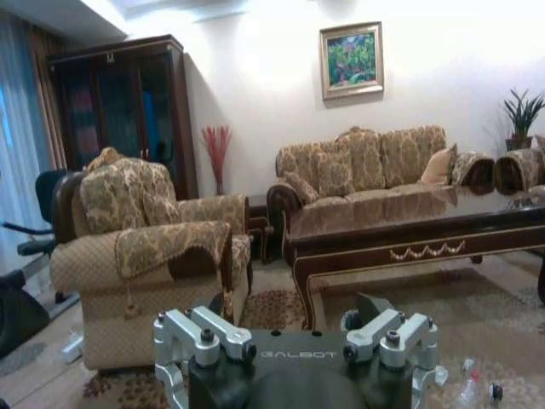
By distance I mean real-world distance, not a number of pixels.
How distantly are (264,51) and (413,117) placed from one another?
2008mm

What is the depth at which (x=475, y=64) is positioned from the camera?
3.406 meters

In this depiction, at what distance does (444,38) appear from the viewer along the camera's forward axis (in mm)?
3402

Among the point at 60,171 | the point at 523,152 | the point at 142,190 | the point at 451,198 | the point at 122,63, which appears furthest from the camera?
the point at 122,63

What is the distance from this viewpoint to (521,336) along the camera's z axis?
149.6cm

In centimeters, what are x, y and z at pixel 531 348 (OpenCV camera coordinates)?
(131.8, 56.2, 141.3)

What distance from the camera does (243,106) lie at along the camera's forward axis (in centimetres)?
359.4

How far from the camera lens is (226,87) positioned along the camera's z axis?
358.5 centimetres

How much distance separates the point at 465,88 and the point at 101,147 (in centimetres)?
460.3

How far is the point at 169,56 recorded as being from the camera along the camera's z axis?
319.1 centimetres

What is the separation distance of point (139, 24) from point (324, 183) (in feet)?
9.349

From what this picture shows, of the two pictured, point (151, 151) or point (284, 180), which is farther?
point (151, 151)

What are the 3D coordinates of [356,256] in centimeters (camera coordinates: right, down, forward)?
(48.8, 23.9, 168.7)

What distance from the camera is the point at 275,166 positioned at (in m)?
3.636

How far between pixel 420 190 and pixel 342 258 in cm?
153.4

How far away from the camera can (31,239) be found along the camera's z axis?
8.944 ft

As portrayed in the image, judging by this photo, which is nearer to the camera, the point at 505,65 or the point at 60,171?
the point at 60,171

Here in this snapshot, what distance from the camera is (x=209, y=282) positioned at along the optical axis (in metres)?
1.559

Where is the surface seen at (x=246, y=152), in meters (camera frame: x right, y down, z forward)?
(-0.403, -0.517, 3.644)

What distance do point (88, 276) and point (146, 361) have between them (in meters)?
0.491

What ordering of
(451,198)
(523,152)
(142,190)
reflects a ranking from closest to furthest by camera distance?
(142,190) → (451,198) → (523,152)

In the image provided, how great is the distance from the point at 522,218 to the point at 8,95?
15.275 ft
